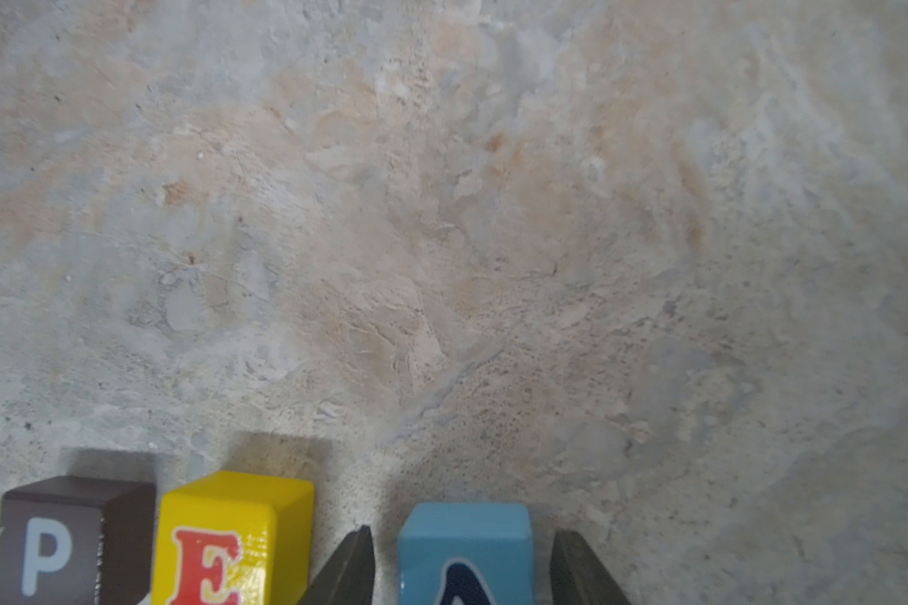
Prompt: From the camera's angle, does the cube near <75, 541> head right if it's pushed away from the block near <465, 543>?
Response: no

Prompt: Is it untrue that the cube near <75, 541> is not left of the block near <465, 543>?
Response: yes

